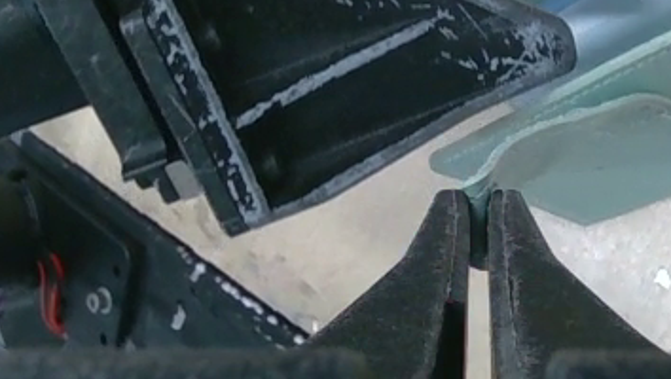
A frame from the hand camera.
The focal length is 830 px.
Between the spot at pixel column 171, row 311 and the spot at pixel column 448, row 54, the greater distance from the camera belongs to the spot at pixel column 171, row 311.
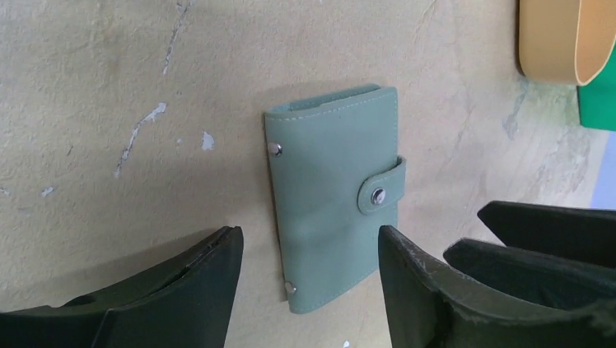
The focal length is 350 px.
Between the spot at pixel column 305, row 193 and the spot at pixel column 435, row 290, the greater distance from the camera belongs to the spot at pixel column 305, row 193.
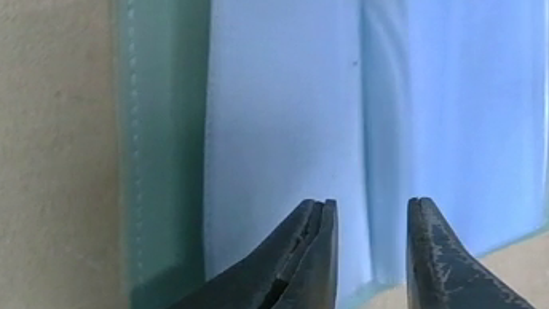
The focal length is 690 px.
Between the spot at pixel column 492, row 281 and the spot at pixel column 521, row 59, the greater distance from the camera belongs to the spot at pixel column 521, row 59.
